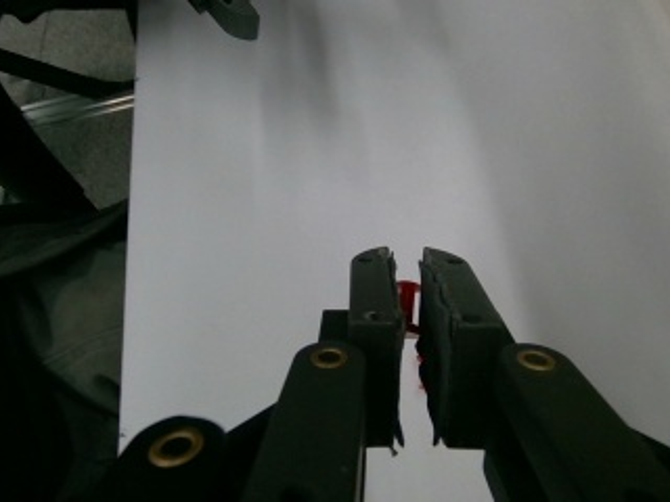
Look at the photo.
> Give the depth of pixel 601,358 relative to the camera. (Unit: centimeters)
16.7cm
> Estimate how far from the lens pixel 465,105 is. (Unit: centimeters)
22.7cm
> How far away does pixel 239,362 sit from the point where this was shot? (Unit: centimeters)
19.9cm
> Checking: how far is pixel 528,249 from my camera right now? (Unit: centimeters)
19.0cm
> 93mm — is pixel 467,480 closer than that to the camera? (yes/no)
no
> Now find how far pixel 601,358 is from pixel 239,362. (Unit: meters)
0.146m
